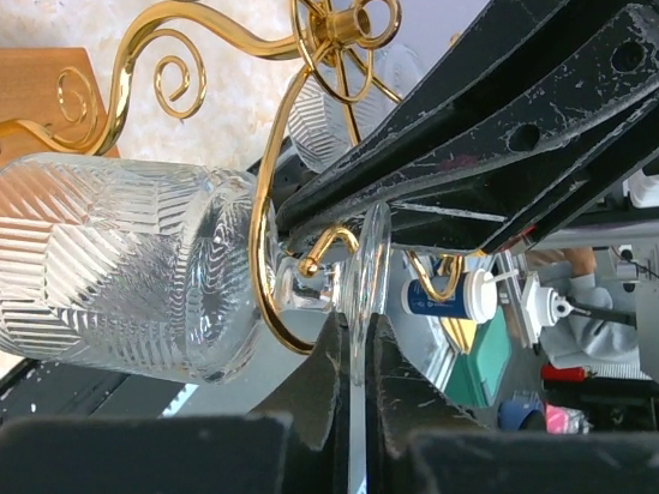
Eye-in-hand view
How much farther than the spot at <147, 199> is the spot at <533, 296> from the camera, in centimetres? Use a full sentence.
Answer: Along the viewing axis, the spot at <533, 296> lies beyond the spot at <147, 199> by 119.5 cm.
